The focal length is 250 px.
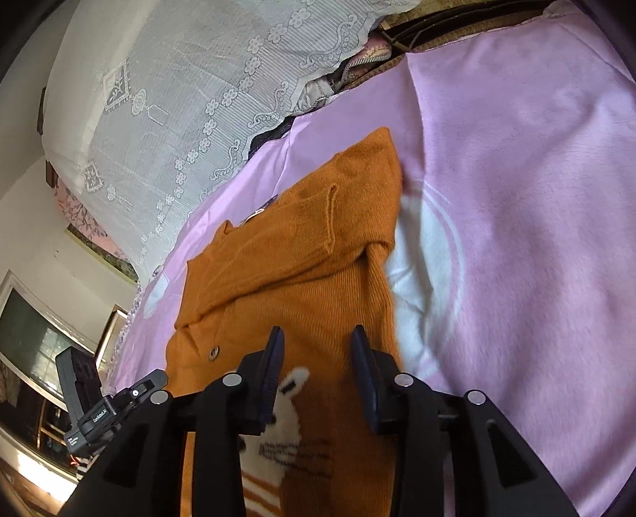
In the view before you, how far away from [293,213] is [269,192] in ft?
0.59

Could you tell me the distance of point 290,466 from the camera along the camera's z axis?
0.260 ft

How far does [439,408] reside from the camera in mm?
61

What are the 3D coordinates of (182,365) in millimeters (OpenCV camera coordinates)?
(-142, 110, 213)

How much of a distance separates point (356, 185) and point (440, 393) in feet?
0.47

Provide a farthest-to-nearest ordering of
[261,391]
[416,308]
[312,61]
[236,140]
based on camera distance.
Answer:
[236,140]
[312,61]
[416,308]
[261,391]

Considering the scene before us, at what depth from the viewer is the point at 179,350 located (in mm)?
236

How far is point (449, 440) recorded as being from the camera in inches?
2.16

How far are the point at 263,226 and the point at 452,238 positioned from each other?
17.3cm

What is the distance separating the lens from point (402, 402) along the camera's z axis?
0.07 meters

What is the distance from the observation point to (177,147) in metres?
0.61

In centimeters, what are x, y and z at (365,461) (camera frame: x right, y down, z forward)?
(1.8, 7.8, 7.1)

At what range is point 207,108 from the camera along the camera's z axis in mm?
525

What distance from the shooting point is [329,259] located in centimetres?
14.5

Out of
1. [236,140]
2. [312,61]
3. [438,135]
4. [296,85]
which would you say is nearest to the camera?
[438,135]

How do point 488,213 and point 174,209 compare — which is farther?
point 174,209

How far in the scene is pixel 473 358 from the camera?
0.07m

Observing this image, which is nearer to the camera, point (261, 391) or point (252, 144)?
point (261, 391)

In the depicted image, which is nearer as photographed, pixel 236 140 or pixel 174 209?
pixel 236 140

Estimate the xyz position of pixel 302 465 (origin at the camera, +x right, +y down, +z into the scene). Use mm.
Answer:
(-7, 87, 78)

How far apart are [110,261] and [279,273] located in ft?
6.26

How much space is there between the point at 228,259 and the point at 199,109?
53.5 centimetres
